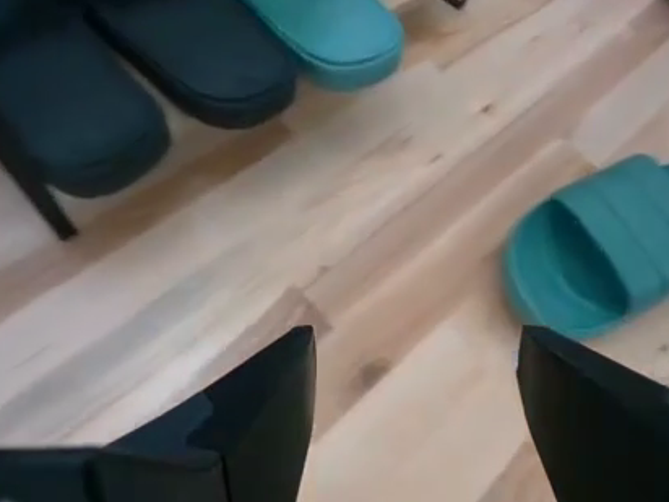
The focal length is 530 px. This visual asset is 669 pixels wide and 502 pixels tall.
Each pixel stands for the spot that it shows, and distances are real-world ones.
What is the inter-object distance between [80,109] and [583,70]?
1.413ft

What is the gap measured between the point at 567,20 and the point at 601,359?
1.770 ft

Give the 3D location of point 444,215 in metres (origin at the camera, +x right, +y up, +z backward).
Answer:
(0.083, 0.027, -0.392)

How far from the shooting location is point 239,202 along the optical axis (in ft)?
1.24

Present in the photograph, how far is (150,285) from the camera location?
13.51 inches

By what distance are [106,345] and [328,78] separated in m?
0.22

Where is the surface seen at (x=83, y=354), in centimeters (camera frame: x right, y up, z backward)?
(-14.7, -6.1, -31.9)

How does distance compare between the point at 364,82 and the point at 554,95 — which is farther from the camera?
the point at 554,95

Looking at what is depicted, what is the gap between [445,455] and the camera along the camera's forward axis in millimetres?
312

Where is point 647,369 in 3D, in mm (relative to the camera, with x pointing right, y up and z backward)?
(219, -83, -350)

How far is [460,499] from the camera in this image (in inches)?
11.86

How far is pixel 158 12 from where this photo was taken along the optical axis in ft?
1.18

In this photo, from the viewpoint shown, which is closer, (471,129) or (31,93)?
(31,93)

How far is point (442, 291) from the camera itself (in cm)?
36.3

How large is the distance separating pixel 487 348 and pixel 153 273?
0.23 m

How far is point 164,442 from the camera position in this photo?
0.06m

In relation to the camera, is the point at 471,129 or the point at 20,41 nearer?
the point at 20,41

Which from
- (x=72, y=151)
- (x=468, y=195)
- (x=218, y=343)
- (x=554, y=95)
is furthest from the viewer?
(x=554, y=95)

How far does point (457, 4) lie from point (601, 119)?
0.585 feet

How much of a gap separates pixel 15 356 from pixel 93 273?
6.3 cm

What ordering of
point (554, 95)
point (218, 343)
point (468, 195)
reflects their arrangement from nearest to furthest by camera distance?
point (218, 343) → point (468, 195) → point (554, 95)

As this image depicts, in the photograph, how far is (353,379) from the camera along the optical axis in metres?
0.33

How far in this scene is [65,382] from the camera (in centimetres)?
31.1
